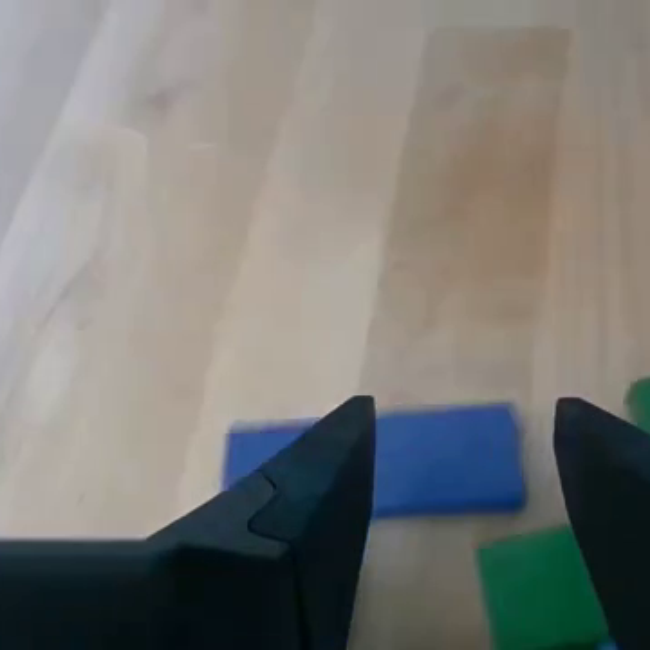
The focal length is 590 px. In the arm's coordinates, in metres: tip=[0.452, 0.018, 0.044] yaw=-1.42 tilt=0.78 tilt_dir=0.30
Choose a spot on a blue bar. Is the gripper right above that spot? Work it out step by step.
Blue bar: at (436, 463)
Where the gripper would land: (474, 468)
Error right in the picture ≈ -0.009 m
Error up in the picture ≈ 0.001 m
Picture right, in the arm's axes = (cos(yaw), sin(yaw)) = (cos(-1.42), sin(-1.42)) = (0.150, -0.989)
Picture up, in the arm's axes = (-sin(yaw), cos(yaw)) = (0.989, 0.150)
Move = error right × picture right + error up × picture up = -0.009 × (0.150, -0.989) + 0.001 × (0.989, 0.150) = (0.000, 0.009) m
New position = tip + move = (0.452, 0.018) + (0.000, 0.009) = (0.452, 0.027) m
Distance to move = √(0.000² + 0.009²) = 0.009 m
Lined up (within 0.02 m)? 0.009 < 0.02, so yes
